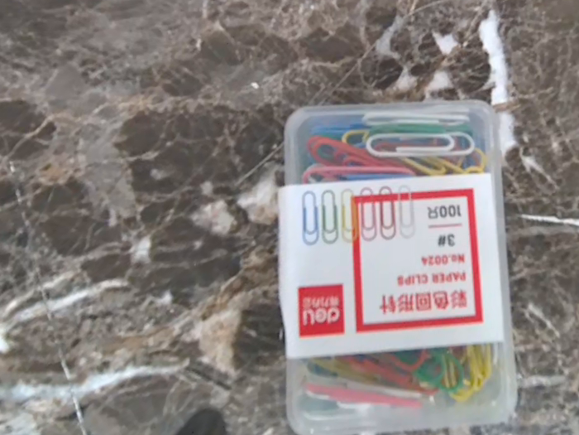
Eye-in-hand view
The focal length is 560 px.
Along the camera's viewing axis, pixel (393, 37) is 152 millimetres out.
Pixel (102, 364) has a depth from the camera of 163 millimetres.
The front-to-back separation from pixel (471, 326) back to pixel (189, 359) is 36 millimetres.
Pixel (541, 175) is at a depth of 145 millimetres.
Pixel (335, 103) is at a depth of 155 millimetres.
